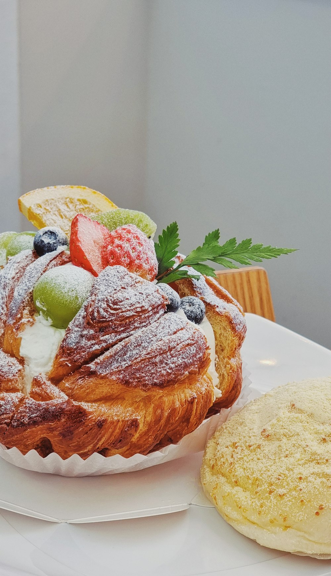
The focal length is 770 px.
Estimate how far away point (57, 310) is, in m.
0.33
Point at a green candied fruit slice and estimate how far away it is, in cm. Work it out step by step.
Location: (127, 219)
Edges: (92, 216), (156, 225)
Apparent size = sqrt((156 - 92)^2 + (225 - 216)^2) = 65 px
Physical size ≈ 3.2 cm
Distance = focal length * physical size / apparent size = 770 * 3.2 / 65 = 37.9 cm
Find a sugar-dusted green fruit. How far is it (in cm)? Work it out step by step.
Location: (62, 293)
Edges: (45, 317), (80, 267)
Apparent size = sqrt((80 - 45)^2 + (317 - 267)^2) = 61 px
Physical size ≈ 2.6 cm
Distance = focal length * physical size / apparent size = 770 * 2.6 / 61 = 32.8 cm
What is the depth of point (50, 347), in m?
0.33
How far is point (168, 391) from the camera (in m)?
0.33
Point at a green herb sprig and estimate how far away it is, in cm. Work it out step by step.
Location: (208, 254)
Edges: (157, 257), (294, 249)
Apparent size = sqrt((294 - 157)^2 + (257 - 249)^2) = 137 px
Physical size ≈ 6.5 cm
Distance = focal length * physical size / apparent size = 770 * 6.5 / 137 = 36.5 cm
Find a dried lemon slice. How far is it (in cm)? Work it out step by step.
Location: (62, 205)
Edges: (20, 209), (113, 202)
Apparent size = sqrt((113 - 20)^2 + (209 - 202)^2) = 93 px
Physical size ≈ 4.8 cm
Distance = focal length * physical size / apparent size = 770 * 4.8 / 93 = 39.7 cm
